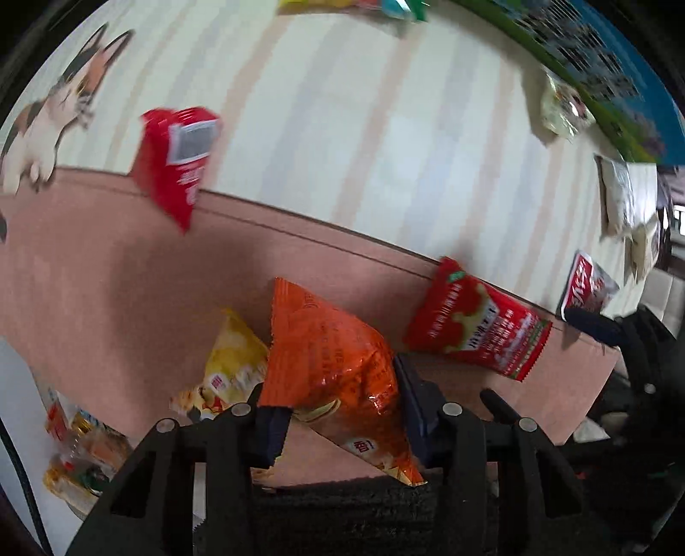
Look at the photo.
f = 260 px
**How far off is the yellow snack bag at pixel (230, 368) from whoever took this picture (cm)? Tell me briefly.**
Estimated at 14.9 cm.

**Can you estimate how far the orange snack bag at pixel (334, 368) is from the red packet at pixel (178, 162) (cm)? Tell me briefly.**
Around 12.5 cm, point to point.

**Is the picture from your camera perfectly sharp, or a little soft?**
A little soft.

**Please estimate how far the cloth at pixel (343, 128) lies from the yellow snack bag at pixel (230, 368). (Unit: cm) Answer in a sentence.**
My estimate is 16.1 cm.

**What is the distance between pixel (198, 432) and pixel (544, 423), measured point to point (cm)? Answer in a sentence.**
They're about 43.7 cm apart.

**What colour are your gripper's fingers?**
My gripper's fingers are black.

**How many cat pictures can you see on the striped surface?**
I can see one cat picture, over on the left side.

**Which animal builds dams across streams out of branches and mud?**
Beavers build dams out of branches and mud.

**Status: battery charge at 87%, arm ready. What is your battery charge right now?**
My battery charge is at 87%.

